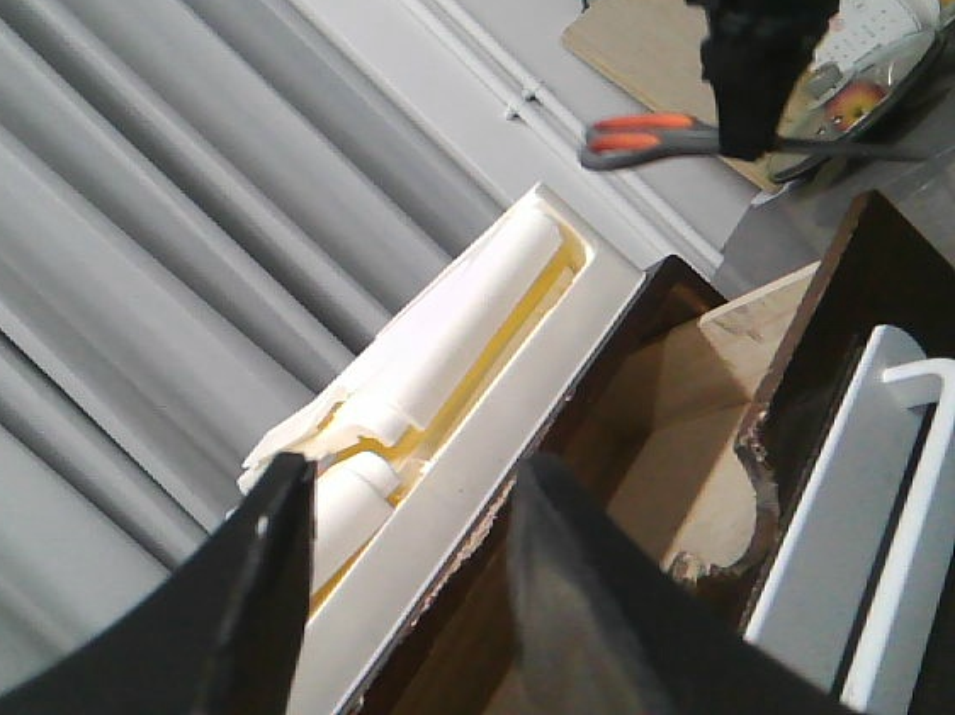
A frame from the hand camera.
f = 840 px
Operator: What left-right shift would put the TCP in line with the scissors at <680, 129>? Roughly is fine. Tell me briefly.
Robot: It's 16 cm right.
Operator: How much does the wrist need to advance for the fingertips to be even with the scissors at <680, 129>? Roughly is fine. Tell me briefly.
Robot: Looks like 39 cm.
